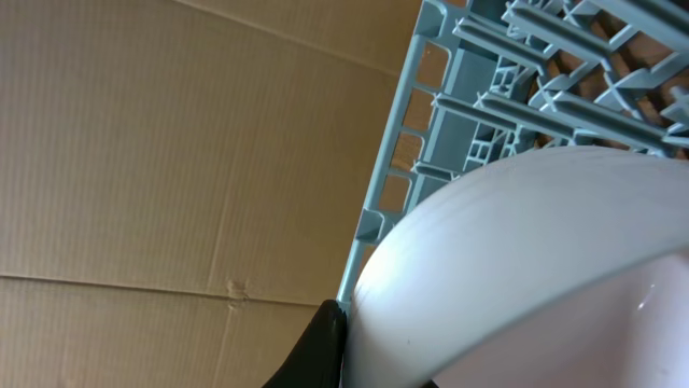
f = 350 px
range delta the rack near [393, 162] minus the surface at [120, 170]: -11 centimetres
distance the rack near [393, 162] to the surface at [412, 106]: 5 centimetres
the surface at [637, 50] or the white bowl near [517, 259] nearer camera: the white bowl near [517, 259]
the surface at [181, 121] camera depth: 44 centimetres
